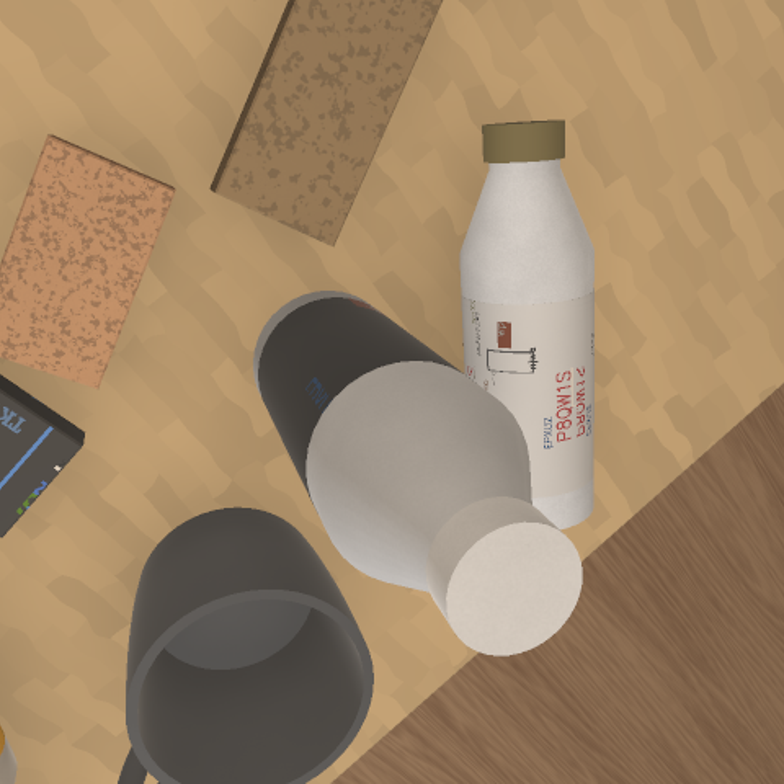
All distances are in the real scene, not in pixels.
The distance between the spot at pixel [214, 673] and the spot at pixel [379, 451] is 0.199 meters.
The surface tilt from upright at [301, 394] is 0°.
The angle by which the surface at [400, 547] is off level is 67°.
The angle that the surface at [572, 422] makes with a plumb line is 74°.
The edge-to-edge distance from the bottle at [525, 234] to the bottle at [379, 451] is 0.021 meters.
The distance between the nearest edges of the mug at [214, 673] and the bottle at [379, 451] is 0.033 meters.
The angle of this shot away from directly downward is 23°.
